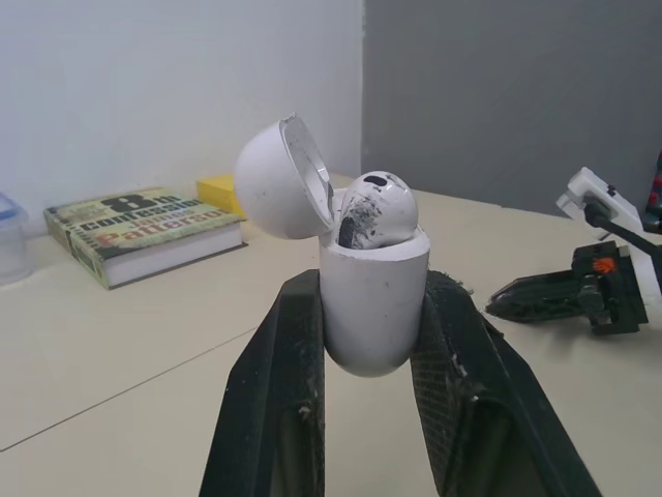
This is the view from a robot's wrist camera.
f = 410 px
Input: I'm curious how wide the earbud is. [centimetres]
Output: around 1.4 centimeters
Input: I'm curious how wide the lid near (x=283, y=191) is. [centimetres]
Output: around 1.7 centimeters
